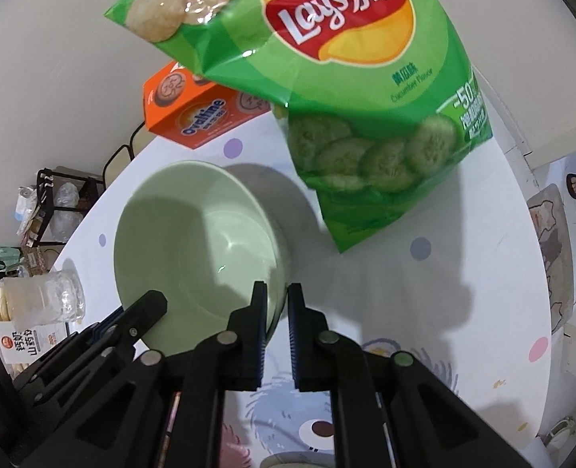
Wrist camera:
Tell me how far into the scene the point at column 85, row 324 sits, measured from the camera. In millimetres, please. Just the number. 248
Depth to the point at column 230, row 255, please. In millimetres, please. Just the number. 168
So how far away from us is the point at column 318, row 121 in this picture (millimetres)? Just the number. 80
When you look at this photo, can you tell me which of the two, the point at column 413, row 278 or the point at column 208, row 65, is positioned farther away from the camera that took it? point at column 413, row 278
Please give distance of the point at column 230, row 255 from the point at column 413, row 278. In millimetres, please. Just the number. 125
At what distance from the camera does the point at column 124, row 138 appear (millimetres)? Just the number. 791
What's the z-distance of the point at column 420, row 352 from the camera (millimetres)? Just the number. 141
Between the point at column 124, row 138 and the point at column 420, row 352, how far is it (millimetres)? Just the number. 1111
